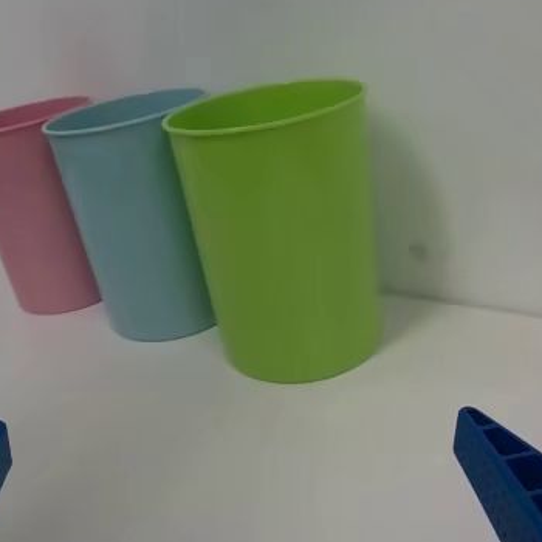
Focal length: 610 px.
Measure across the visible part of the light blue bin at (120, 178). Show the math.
Actual size ≈ 25.7 cm
Opposite edges: (123, 97), (133, 337)
Apparent size = √((133 − 123)² + (337 − 97)²) = 240 px
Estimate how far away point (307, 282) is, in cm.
47.5
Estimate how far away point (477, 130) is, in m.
0.498
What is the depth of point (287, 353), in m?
0.505
